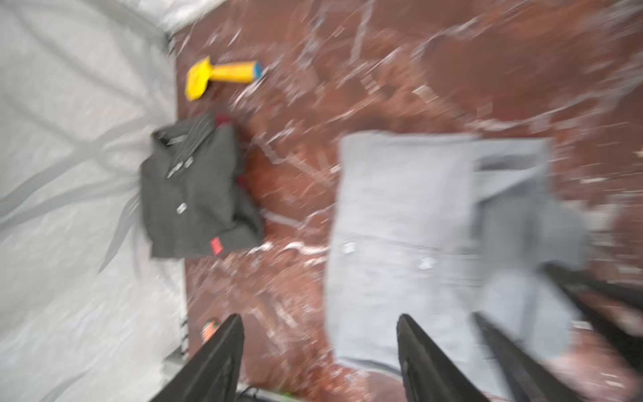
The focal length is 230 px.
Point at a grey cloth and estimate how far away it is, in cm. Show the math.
Position in the image: (202, 218)
Opposite edges: (178, 122), (211, 254)
Span in pixels = sqrt((211 - 178)^2 + (254 - 122)^2) = 136 px
Physical span: about 24.4 cm
Depth = focal length * physical span / span in pixels = 230 * 24.4 / 136 = 41.3 cm
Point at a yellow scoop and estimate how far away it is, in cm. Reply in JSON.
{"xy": [244, 71], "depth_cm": 40.3}
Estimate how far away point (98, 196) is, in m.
0.445
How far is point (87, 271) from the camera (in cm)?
42.1
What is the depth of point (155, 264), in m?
0.524
